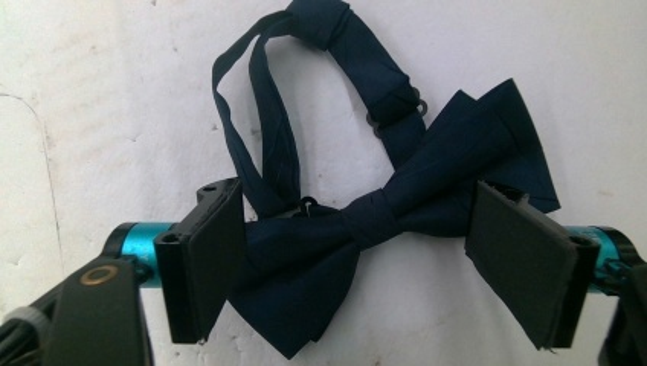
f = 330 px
Which one is closer up, pixel 418,334 or pixel 476,263?
Answer: Pixel 476,263.
Which one is closer up, pixel 37,263 or pixel 560,144?
Answer: Pixel 560,144.
Based on this photo, what's the distance between pixel 476,263 and pixel 296,205?
Answer: 66 mm.
depth from camera for pixel 296,205
Answer: 129 mm.
